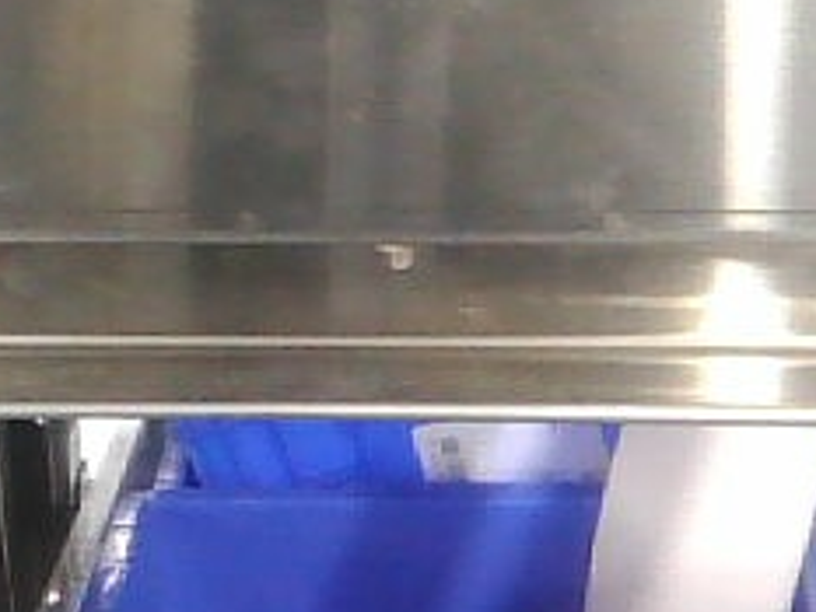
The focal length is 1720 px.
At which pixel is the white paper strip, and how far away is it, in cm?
(705, 533), 84.1 cm
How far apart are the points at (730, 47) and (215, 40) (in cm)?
7.9
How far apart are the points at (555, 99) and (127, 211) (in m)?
0.070
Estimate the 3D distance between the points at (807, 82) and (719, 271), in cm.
5.0
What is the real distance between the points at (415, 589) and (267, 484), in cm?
10.0
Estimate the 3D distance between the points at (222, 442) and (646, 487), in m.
0.228
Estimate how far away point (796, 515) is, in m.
0.820
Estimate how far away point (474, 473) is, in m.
0.929
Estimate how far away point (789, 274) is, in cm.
30.4
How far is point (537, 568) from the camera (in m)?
0.887
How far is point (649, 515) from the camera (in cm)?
86.2
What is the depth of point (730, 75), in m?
0.264
